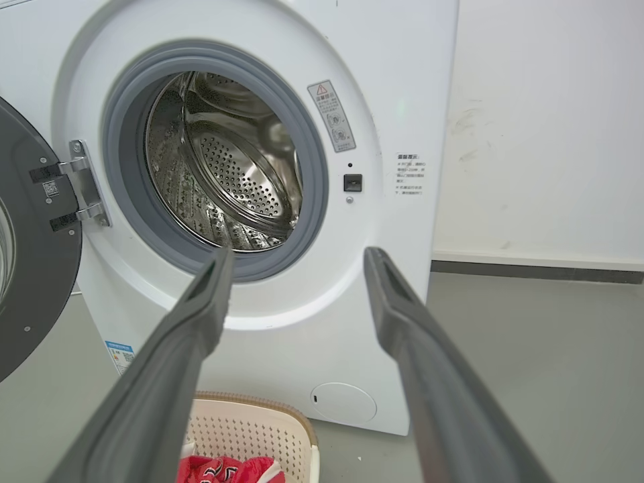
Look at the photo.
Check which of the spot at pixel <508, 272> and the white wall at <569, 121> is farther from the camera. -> The spot at pixel <508, 272>
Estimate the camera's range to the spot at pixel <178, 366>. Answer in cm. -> 7.0 cm
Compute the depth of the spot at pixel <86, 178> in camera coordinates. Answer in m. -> 0.480 m
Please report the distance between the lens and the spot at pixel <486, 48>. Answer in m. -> 0.808 m
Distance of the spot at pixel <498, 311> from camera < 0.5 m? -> No
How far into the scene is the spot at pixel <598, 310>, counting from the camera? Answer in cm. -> 91.6 cm
